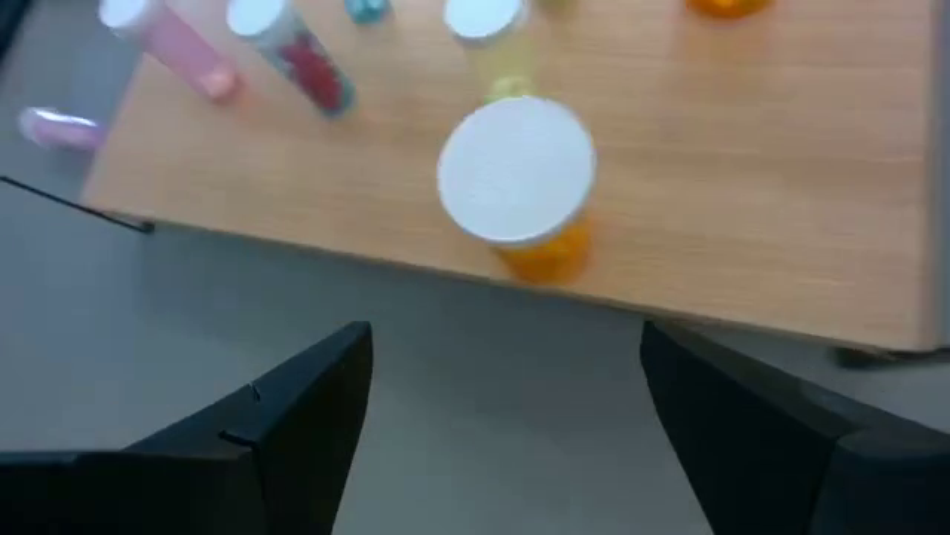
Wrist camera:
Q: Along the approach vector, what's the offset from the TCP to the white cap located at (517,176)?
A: 3.7cm
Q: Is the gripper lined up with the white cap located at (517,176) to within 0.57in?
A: no
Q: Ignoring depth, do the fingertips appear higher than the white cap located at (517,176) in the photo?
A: no
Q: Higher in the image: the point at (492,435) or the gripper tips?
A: the gripper tips
